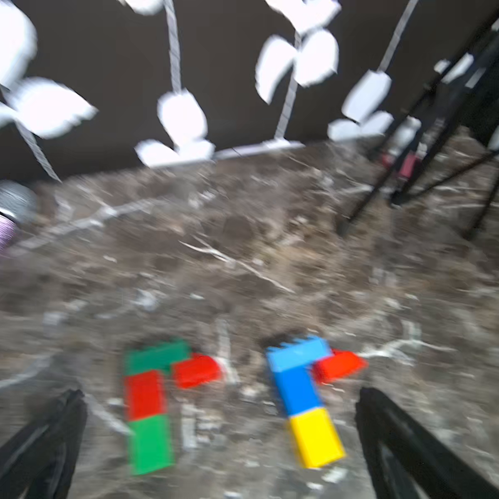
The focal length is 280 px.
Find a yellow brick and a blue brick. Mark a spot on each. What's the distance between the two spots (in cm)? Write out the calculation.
Yellow brick: at (321, 449), depth ≈ 25.4 cm
Blue brick: at (293, 380), depth ≈ 28.8 cm
Gap in the image plane ≈ 4.6 cm
Depth gap = 28.8 − 25.4 = 3.4 cm
Distance = √(gap in the image plane² + depth gap²) = √(4.6² + 3.4²) = 5.7 cm
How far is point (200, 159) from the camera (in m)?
0.563
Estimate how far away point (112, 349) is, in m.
0.327
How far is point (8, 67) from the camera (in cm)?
37.5
